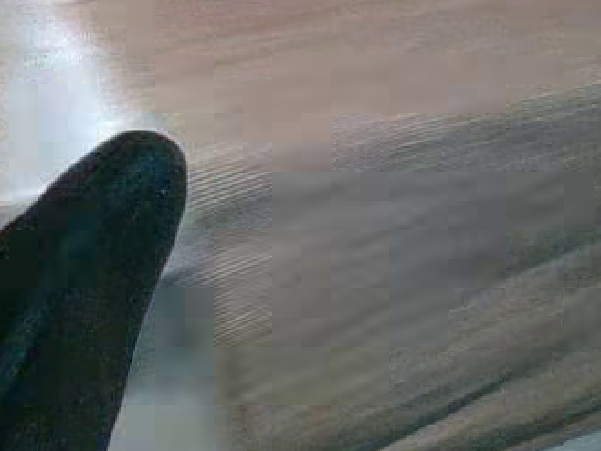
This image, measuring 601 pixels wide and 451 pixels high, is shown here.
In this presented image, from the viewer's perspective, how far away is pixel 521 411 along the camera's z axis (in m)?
0.302

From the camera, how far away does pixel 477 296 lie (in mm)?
264

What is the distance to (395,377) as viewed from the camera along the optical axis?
27.3 cm

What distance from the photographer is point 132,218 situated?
0.290 ft

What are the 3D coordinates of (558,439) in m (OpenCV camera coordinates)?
(0.109, 0.089, 0.320)

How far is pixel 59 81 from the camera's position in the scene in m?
0.282

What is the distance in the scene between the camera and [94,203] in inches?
3.18

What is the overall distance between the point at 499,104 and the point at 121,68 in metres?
0.146

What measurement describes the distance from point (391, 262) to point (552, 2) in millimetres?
168

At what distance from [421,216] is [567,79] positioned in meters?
0.071

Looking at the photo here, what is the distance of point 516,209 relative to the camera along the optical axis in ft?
0.826

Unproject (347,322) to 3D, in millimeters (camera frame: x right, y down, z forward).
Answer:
(16, 32, 255)

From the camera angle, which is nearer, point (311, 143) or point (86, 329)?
point (86, 329)

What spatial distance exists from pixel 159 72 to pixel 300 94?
0.062 m

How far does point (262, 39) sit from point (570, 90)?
0.132 metres

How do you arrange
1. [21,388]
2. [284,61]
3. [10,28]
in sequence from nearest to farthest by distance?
[21,388] → [284,61] → [10,28]

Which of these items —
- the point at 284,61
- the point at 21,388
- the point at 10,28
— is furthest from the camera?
the point at 10,28

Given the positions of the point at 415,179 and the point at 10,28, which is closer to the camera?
the point at 415,179

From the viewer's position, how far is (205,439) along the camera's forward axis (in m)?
0.273

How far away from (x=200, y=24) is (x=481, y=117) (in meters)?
0.156

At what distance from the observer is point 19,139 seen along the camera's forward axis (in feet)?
0.774

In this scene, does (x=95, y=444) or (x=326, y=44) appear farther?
(x=326, y=44)

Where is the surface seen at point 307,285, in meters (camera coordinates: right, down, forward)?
(0.003, 0.019, 0.244)
